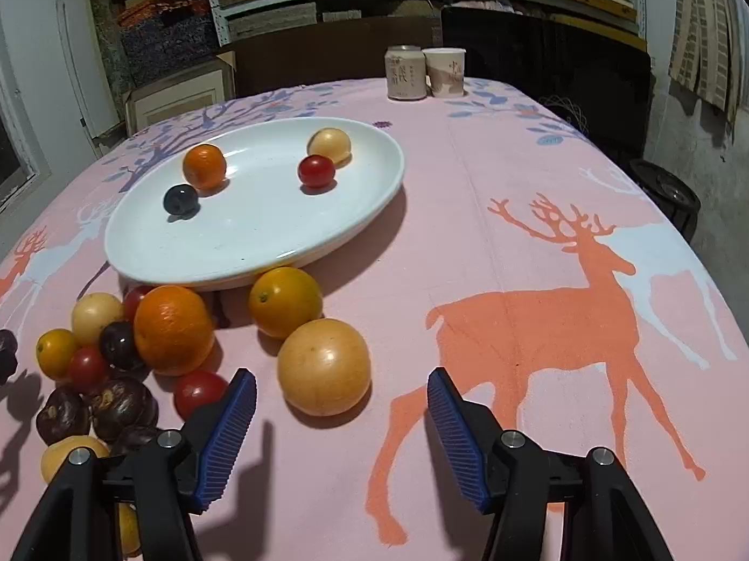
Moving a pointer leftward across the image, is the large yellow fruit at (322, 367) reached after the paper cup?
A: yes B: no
A
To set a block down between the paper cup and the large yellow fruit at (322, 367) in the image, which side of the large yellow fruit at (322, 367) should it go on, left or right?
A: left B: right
B
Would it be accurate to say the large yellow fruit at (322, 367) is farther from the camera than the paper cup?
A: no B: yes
A
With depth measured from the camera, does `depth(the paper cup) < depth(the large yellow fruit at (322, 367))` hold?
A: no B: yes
A
